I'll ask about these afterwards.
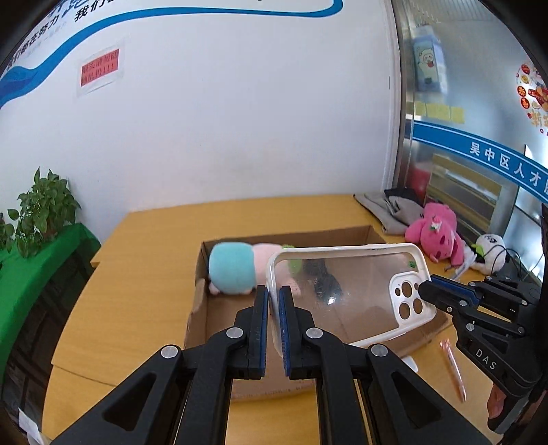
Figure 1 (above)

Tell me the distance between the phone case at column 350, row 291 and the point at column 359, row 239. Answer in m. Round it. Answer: 0.47 meters
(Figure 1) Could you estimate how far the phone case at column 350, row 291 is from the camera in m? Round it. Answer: 0.14 meters
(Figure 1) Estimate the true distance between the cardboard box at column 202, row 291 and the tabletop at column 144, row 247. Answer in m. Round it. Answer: 0.41 meters
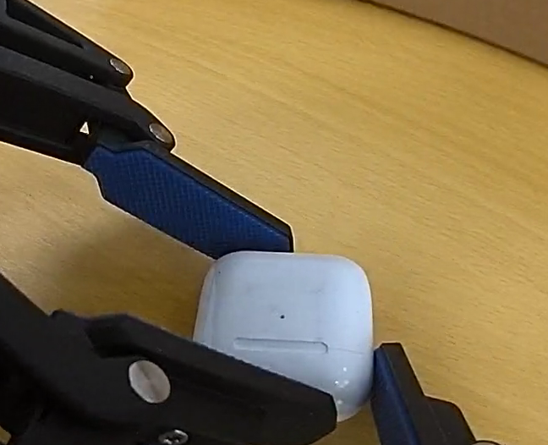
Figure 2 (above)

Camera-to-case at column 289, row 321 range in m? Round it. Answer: 0.12 meters
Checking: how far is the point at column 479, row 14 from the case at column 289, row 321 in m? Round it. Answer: 0.19 meters
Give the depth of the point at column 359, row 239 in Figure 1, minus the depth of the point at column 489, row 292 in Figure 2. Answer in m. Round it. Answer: 0.42 meters
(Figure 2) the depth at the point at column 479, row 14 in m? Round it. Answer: 0.22 meters
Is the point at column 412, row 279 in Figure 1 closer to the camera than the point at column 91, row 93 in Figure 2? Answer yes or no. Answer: No
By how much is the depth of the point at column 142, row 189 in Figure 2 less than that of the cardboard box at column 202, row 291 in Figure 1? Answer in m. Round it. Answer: 0.22 meters
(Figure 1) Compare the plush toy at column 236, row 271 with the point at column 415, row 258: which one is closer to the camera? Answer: The point at column 415, row 258
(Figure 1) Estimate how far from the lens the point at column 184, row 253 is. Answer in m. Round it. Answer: 0.59 meters
